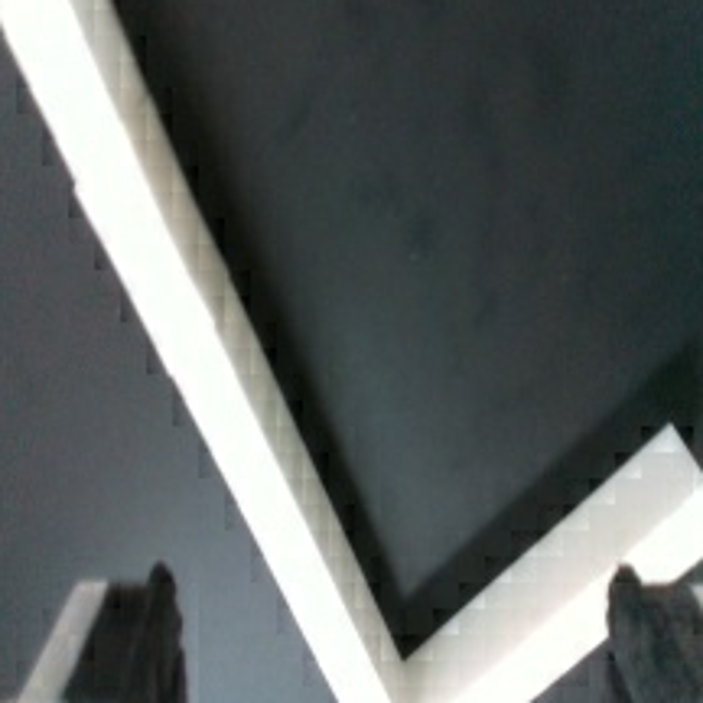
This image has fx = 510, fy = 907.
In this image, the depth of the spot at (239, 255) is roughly 22cm.
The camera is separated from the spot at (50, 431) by 24cm.
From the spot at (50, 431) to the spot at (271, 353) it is 10cm.
